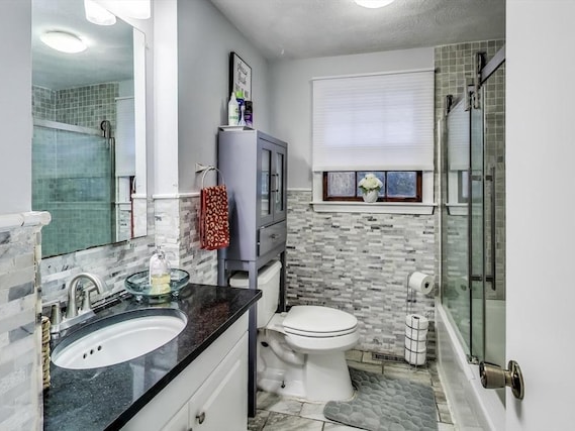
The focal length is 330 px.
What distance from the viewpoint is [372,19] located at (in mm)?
2079

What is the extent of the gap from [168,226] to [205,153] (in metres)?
0.49

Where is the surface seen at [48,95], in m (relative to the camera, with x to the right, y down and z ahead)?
(-0.85, -0.43, 1.19)

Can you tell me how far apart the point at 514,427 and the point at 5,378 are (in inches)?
35.3

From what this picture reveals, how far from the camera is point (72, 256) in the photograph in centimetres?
125

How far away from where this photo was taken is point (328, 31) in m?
2.26

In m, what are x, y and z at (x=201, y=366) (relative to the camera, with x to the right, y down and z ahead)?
(-0.28, 0.49, 1.07)

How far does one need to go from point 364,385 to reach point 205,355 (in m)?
1.50

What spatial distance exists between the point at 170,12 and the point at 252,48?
95 centimetres

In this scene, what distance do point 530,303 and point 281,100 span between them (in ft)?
8.50

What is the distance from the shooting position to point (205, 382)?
3.62ft

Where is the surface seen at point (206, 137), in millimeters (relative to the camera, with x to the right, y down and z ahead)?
(-467, -452, 1911)

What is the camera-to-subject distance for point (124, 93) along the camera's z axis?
1514 millimetres

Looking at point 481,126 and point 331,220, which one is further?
point 331,220

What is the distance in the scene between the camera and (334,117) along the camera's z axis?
2.67 metres

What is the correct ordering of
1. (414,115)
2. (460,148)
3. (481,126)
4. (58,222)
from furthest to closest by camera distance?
1. (414,115)
2. (460,148)
3. (481,126)
4. (58,222)

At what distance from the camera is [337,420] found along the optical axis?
183 cm

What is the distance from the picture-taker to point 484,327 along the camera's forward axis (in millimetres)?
1614

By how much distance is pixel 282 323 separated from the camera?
2.07m

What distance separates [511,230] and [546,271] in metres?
0.15

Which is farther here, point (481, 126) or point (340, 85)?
point (340, 85)

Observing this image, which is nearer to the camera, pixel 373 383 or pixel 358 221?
pixel 373 383

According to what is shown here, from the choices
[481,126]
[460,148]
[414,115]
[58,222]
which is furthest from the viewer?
[414,115]
